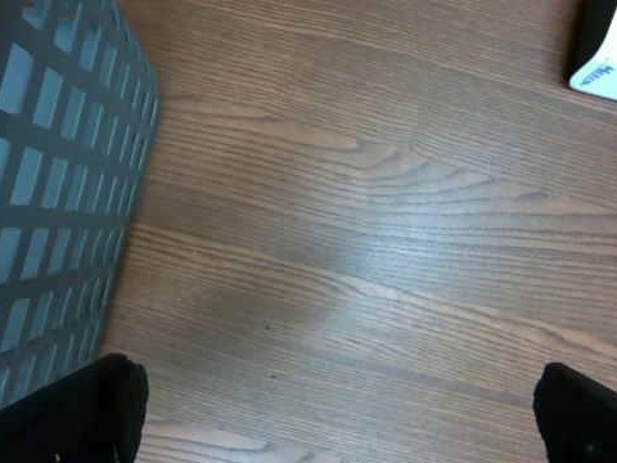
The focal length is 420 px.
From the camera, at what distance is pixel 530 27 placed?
38.8cm

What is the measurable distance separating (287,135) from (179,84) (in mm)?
108

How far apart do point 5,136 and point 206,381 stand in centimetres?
26.6

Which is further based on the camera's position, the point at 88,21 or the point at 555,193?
the point at 555,193

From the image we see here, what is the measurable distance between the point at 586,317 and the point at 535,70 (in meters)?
0.243

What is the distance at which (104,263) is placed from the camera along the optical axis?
33.9cm

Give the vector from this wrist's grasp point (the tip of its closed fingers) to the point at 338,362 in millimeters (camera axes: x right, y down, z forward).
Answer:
(22, 85, 283)

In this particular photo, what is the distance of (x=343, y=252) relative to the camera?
0.381m

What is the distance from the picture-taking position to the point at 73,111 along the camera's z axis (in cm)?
23.1

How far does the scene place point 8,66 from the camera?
172mm

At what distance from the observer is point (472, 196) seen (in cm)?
38.3

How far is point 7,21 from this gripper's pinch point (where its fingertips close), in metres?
0.180

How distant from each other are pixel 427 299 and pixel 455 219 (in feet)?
0.259

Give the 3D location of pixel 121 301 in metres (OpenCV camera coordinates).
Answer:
(-0.166, 0.062, 0.382)

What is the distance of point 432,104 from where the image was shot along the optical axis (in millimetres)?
386

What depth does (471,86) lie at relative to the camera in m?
0.386

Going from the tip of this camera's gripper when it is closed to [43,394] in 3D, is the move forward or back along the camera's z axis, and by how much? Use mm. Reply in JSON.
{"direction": "back", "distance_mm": 21}

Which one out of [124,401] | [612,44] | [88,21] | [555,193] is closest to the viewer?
[124,401]

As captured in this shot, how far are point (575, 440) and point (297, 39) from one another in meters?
0.385

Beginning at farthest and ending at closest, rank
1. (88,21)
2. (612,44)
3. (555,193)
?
1. (555,193)
2. (612,44)
3. (88,21)

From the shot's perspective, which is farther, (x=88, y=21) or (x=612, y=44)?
(x=612, y=44)

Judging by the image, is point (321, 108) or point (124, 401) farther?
point (321, 108)

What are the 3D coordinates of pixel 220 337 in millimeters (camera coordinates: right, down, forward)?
(-78, 95, 380)

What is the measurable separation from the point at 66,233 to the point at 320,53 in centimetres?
26.2

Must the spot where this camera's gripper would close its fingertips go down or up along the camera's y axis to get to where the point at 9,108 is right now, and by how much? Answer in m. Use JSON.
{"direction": "up", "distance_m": 0.085}

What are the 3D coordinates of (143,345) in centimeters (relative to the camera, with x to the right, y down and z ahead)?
(-14.6, 10.1, 38.1)

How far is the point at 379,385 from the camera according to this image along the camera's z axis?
1.238 ft
